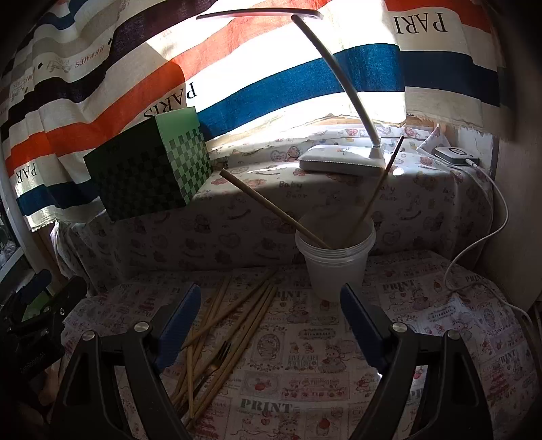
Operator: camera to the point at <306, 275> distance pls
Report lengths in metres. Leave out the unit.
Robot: 0.317
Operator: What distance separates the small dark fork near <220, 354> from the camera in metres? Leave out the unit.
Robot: 0.214
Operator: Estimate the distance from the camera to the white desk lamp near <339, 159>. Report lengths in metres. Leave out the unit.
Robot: 0.255
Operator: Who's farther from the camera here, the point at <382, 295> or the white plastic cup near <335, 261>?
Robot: point at <382, 295>
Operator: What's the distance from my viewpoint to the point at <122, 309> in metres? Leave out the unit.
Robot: 0.302
